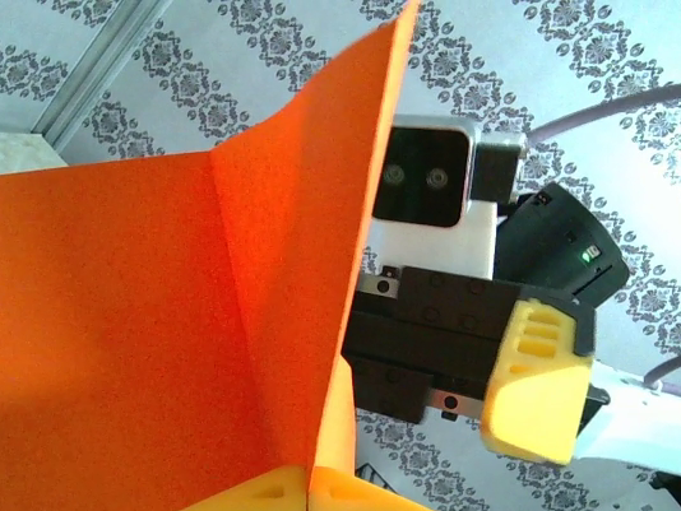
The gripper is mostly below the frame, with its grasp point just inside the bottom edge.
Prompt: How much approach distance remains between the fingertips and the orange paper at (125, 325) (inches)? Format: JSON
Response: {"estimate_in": 2.6}

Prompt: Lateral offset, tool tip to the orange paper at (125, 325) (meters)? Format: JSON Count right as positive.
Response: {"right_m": -0.055}

